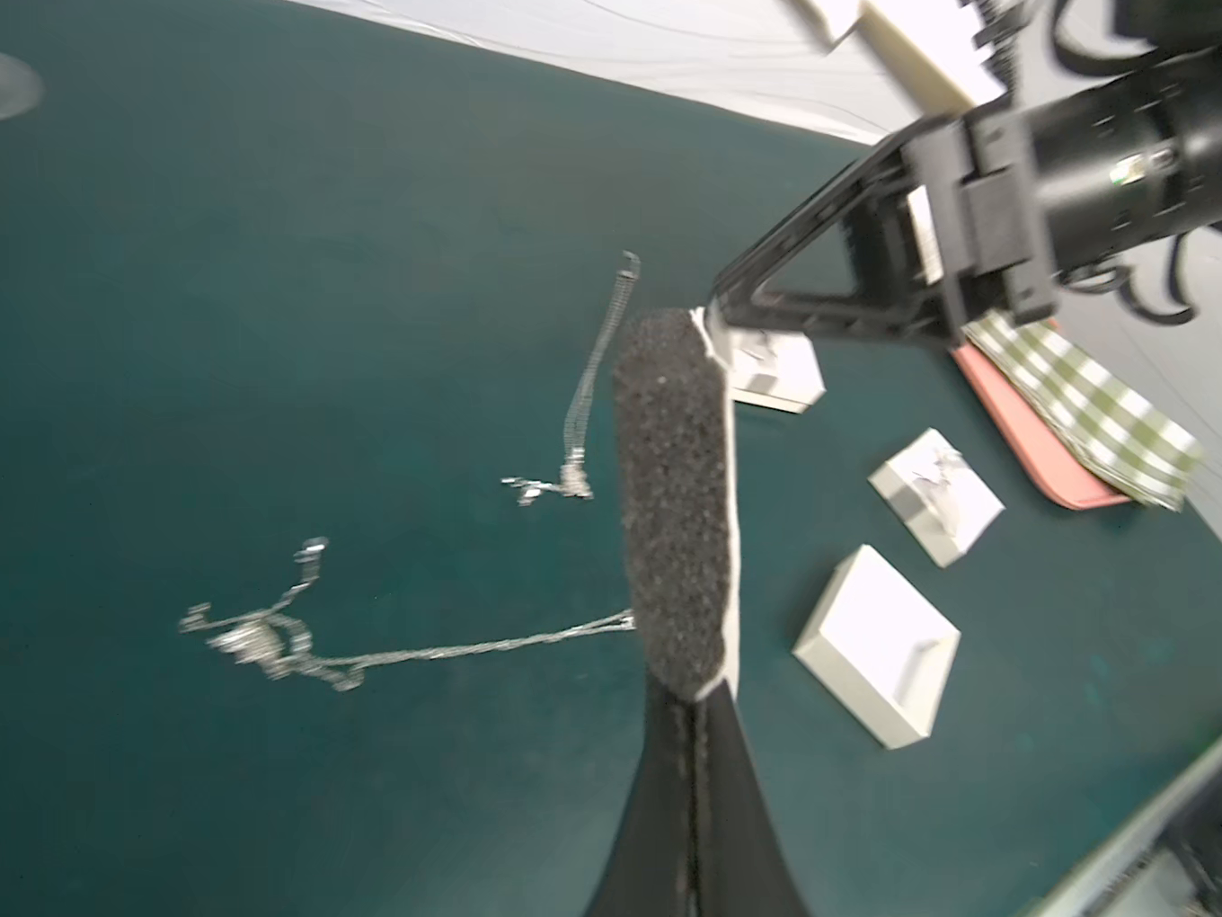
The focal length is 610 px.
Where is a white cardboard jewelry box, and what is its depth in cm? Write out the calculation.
Position in the image: (875, 645)
Edges: (836, 698), (930, 604)
Span in the image = sqrt((930 - 836)^2 + (698 - 604)^2) = 133 px
True span ≈ 8.1 cm
Depth = focal length * true span / span in the image = 610 * 8.1 / 133 = 37.2 cm
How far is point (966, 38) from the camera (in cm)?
19.4
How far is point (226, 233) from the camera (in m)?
0.350
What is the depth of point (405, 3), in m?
0.524
